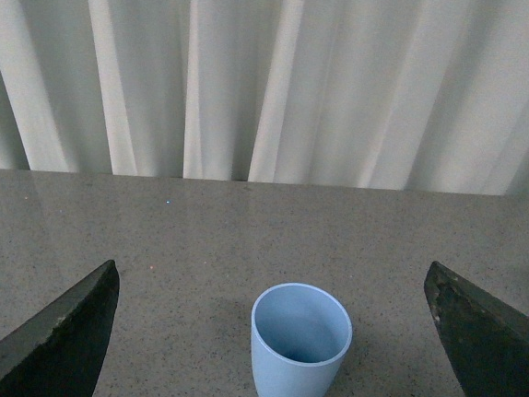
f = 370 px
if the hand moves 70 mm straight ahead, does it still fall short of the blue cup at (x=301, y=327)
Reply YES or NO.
YES
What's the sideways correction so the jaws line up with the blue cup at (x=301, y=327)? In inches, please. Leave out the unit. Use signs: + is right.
2.1
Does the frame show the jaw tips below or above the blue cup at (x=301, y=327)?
above
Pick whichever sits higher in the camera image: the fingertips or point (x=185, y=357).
the fingertips
